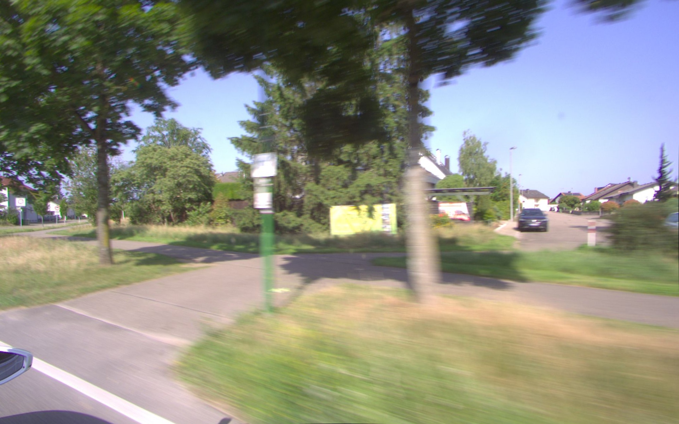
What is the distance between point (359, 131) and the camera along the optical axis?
18.8 feet

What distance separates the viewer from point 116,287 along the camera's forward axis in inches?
267

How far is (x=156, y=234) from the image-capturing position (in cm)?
2002

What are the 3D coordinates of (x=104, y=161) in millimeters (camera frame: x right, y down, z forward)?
(-5911, -1377, 8733)

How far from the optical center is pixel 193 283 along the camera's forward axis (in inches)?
274

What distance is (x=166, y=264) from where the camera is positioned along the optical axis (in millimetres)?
8861

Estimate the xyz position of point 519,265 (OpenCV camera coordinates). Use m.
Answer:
(4.24, 1.07, 8.22)

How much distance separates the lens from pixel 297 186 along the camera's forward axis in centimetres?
2119

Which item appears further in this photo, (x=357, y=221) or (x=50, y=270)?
(x=357, y=221)

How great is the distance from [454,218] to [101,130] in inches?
654

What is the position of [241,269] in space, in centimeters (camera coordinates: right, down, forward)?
(-234, 116, 827)

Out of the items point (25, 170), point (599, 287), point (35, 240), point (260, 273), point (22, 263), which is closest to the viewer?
point (599, 287)

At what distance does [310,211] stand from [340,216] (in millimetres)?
2537

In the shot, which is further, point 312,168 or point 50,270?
point 312,168

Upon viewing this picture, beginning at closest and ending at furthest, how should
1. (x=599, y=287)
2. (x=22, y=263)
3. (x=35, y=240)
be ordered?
1. (x=599, y=287)
2. (x=22, y=263)
3. (x=35, y=240)

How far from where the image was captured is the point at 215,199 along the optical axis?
1237 inches

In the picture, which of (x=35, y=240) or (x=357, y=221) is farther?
(x=357, y=221)

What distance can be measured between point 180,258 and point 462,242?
10706 mm

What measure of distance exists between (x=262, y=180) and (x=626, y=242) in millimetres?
9681

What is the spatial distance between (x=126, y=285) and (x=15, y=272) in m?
2.45

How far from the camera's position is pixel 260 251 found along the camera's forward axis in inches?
494

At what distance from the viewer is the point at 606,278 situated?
689 cm

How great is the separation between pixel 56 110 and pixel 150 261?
4.01 metres
